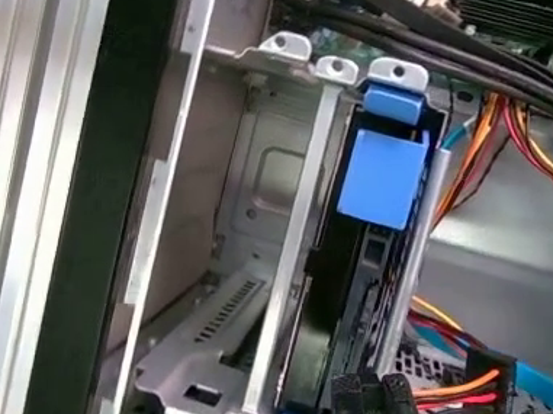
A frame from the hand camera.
Input: Depth reading at the disk at pixel (359, 253)?
Output: Around 177 mm
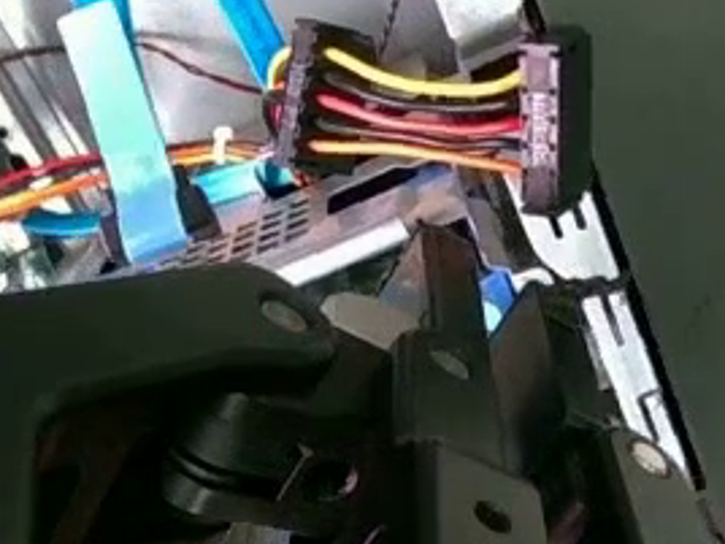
Input: Depth reading at the black power connector at pixel (555, 123)?
Output: Around 150 mm
